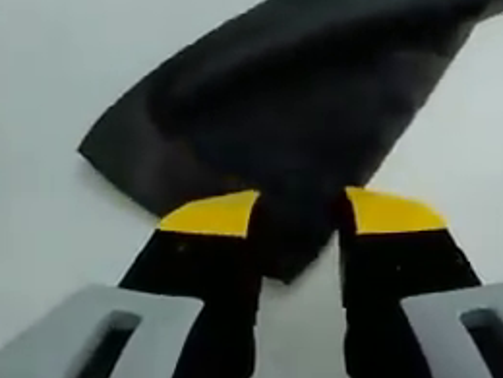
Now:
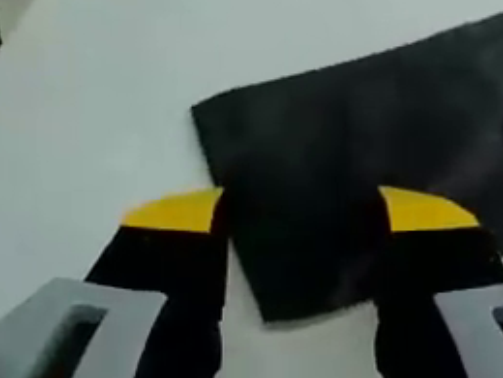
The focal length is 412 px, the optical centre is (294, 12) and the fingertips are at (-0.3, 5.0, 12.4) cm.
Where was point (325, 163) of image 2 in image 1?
[222, 151]
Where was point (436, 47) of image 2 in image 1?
out of view
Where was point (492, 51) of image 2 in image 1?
out of view
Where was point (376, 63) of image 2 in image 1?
[231, 29]
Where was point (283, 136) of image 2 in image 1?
[175, 140]
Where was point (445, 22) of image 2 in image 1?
out of view
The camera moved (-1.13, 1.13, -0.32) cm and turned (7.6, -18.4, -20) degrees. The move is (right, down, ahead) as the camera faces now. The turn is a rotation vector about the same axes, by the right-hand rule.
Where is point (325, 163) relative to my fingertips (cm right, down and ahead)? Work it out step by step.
Match in image 1: (222, 151)
Lens distortion: small
Corrected for the turn = (222, 151) rotated by (-7.6, 18.4, 20) degrees = (298, 199)
Shift in y = 199 − 163 = 36 px
Pixels from centre = 199 − 12 = 187 px
Depth = (focal length × move down − pixels from centre × move ahead) / shift = (412 × 1.13 − 187 × (-0.32)) / 36 = (465.56 − (-59.84)) / 36 = 525.4 / 36 = 14.6 cm
Right of the camera ≈ 1.2 cm
Down from the camera ≈ 5.6 cm
From the fingertips = (right, down, depth) − fingertips = (1.2, 5.6, 14.6) − (-0.3, 5.0, 12.4) = (1.5, 0.6, 2.2) cm
Between the fingers? no
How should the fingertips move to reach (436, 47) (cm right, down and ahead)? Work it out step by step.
Match in image 1: out of view, so can't triangulate
Depth by eye ≈ 17.8 cm
Right of the camera ≈ 6.4 cm
Down from the camera ≈ 1.6 cm
From the fingertips = (right, down, depth) − fingertips = (6.4, 1.6, 17.8) − (-0.3, 5.0, 12.4) = (6.7, -3.4, 5.4) cm
Between the fingers? no
